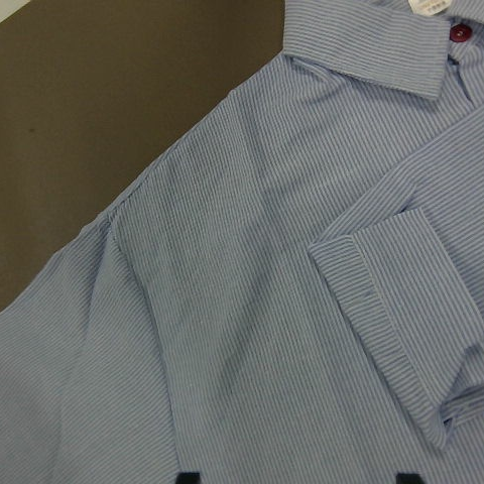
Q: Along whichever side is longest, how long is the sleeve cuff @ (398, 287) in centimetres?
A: About 10.4 centimetres.
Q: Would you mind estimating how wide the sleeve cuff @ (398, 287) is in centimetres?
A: About 6.4 centimetres.
